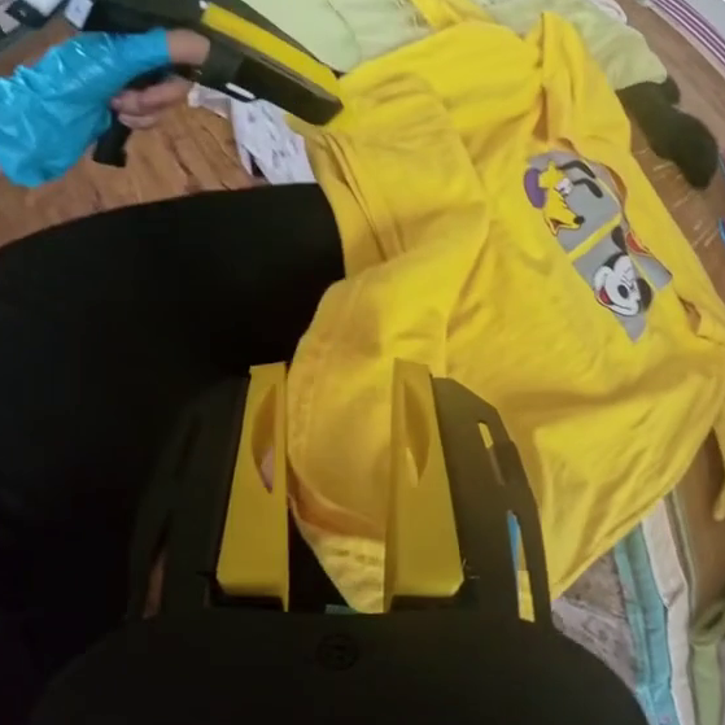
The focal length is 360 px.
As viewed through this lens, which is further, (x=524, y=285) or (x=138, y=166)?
(x=138, y=166)

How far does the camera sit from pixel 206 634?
4.3 centimetres

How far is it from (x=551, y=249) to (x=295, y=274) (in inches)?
8.35

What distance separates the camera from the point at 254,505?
70mm

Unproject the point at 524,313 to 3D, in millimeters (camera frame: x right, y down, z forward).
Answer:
(125, -38, 266)

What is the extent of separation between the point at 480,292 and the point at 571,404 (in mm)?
112

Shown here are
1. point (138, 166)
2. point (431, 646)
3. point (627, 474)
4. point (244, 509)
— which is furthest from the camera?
point (138, 166)

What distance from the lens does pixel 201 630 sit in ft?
0.142

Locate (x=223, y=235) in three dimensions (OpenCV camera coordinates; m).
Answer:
(-0.088, -0.082, 0.215)

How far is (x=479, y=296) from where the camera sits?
26.5 cm

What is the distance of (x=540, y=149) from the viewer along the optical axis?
0.928 ft

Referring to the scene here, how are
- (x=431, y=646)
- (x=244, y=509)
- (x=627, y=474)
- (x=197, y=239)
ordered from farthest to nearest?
(x=627, y=474) → (x=197, y=239) → (x=244, y=509) → (x=431, y=646)

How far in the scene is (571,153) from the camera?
0.953ft

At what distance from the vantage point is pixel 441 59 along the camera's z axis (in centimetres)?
25.9

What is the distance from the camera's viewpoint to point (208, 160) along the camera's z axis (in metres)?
0.957

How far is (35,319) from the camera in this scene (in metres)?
0.150

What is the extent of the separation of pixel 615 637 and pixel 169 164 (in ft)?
4.907

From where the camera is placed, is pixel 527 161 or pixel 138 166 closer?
pixel 527 161

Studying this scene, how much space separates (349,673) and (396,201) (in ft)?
0.888

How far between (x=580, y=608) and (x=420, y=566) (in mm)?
541

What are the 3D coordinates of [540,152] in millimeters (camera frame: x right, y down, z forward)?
(165, -192, 282)

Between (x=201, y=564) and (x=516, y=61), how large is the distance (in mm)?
412

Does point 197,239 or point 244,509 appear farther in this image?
point 197,239
